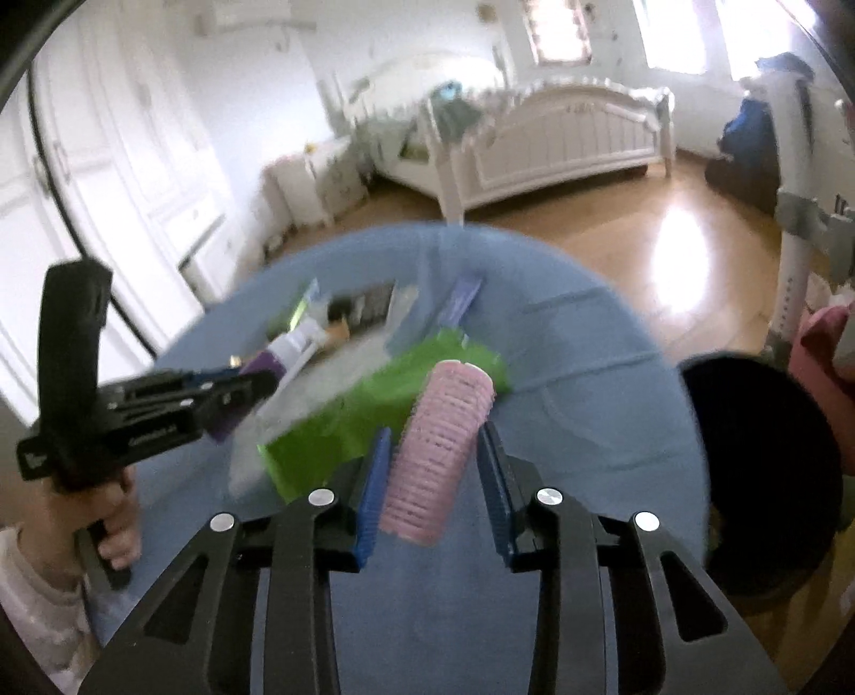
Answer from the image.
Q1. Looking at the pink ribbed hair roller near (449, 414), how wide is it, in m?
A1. Maybe 0.024 m.

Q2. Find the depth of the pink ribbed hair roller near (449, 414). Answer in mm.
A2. Looks like 118 mm.

